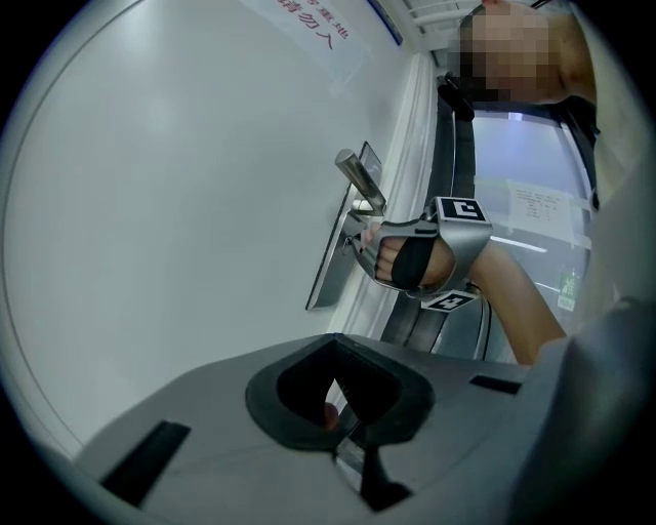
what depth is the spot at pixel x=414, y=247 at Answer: approx. 6 inches
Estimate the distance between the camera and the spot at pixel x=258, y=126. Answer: approx. 5 inches
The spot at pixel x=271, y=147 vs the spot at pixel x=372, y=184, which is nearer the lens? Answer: the spot at pixel x=271, y=147
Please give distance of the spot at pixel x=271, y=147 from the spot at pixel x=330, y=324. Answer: approx. 12 inches
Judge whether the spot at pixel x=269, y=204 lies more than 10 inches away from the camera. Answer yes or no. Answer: no
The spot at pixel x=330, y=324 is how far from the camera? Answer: approx. 12 inches
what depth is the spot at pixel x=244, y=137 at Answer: approx. 5 inches
